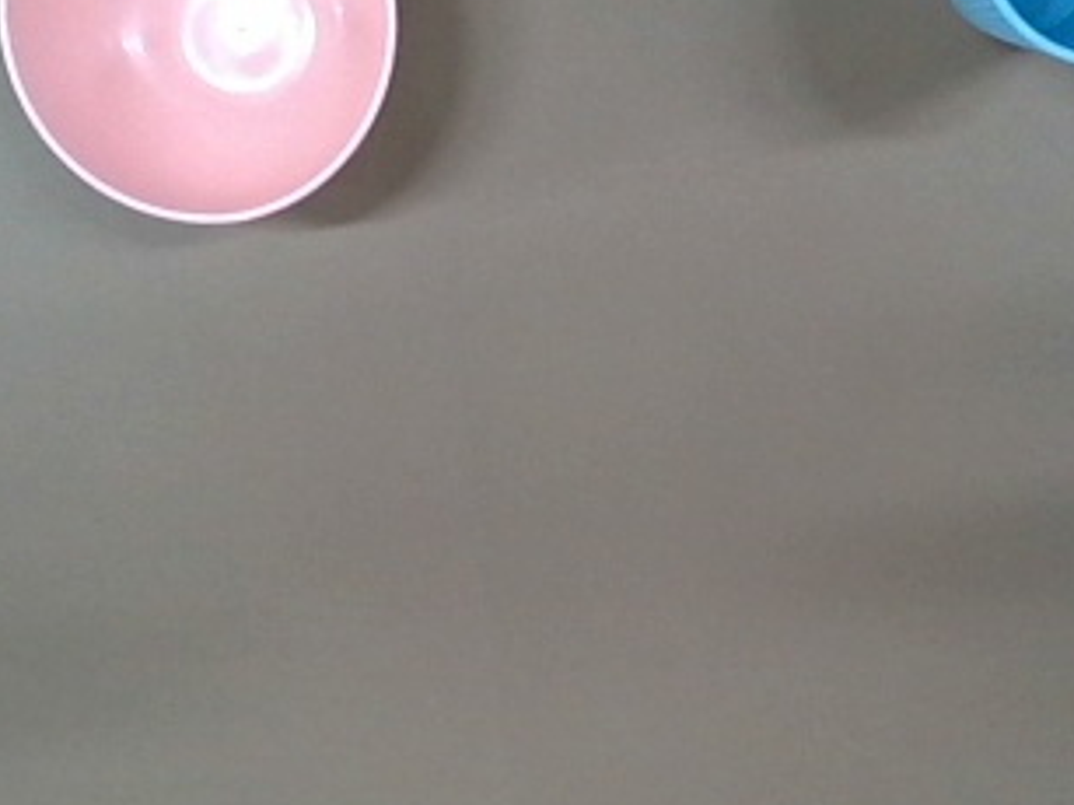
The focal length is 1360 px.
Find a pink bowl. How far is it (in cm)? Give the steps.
Pixel: (194, 5)
Edge pixels: (1, 15), (393, 15)
Span in pixels = 393 − 1 = 392 px
Real span ≈ 13.3 cm
Distance from the camera = focal length × real span ÷ span in pixels = 1360 × 13.3 ÷ 392 = 46.1 cm
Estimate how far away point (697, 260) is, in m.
0.52
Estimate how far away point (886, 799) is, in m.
0.56
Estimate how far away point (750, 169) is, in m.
0.51
